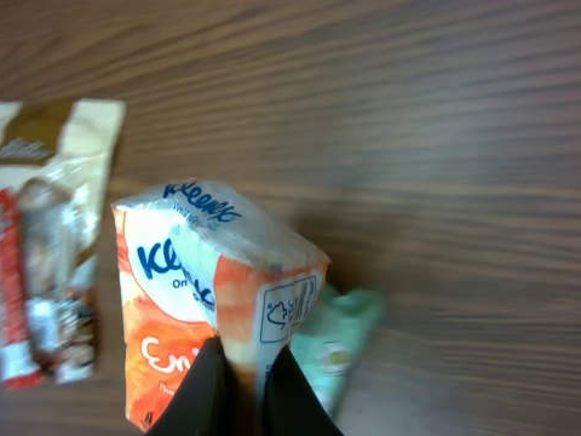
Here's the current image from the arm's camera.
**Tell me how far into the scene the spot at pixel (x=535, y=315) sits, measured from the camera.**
It's roughly 0.227 metres from the lens.

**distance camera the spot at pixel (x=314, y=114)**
About 0.258 metres from the camera.

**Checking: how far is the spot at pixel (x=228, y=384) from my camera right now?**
0.080 metres or so.

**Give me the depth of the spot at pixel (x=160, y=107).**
Estimated at 0.289 metres.

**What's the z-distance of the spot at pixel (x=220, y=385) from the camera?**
Around 0.072 metres.

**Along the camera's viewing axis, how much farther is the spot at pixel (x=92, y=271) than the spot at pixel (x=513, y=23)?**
Approximately 0.079 metres.

